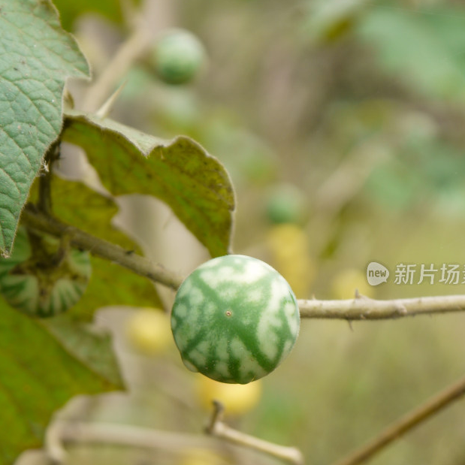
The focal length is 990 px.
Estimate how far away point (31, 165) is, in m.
0.18
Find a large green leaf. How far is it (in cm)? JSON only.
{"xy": [160, 173], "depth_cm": 20.9}
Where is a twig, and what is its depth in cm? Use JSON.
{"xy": [101, 248], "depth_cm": 19.6}
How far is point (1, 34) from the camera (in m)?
0.19
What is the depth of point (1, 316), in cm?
23.8
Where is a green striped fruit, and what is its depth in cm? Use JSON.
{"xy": [235, 319], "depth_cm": 18.4}
